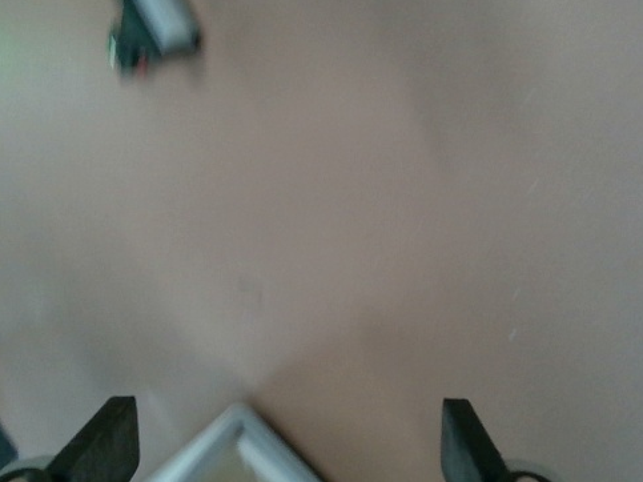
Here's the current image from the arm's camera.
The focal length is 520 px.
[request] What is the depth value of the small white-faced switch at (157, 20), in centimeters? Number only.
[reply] 27.6
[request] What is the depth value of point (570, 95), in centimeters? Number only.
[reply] 22.2
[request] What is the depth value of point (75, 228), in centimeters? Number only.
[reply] 43.0
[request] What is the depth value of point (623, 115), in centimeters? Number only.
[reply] 21.6
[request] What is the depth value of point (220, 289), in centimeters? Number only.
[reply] 37.7
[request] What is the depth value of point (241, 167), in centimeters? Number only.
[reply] 32.3
